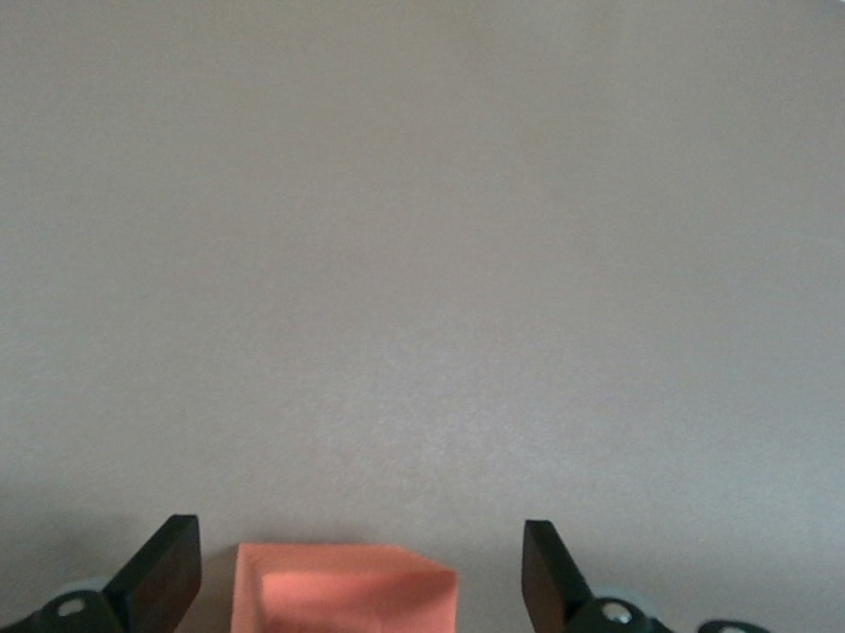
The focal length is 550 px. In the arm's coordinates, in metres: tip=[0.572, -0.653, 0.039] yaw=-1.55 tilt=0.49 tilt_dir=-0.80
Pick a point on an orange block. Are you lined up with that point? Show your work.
Orange block: pixel (322, 611)
Spot straight below the gripper: (341, 543)
Error right in the image ≈ -0.011 m
Error up in the image ≈ -0.016 m
Image right, in the arm's axes = (cos(yaw), sin(yaw)) = (cos(-1.55), sin(-1.55)) = (0.021, -1.000)
Image up, in the arm's axes = (-sin(yaw), cos(yaw)) = (1.000, 0.021)
Move = error right × image right + error up × image up = -0.011 × (0.021, -1.000) + (-0.016) × (1.000, 0.021) = (-0.016, 0.011) m
New position = tip + move = (0.572, -0.653) + (-0.016, 0.011) = (0.556, -0.642) m
Length of the move = √((-0.016)² + 0.011²) = 0.019 m
Lined up (within 0.02 m)? 0.019 < 0.02, so yes
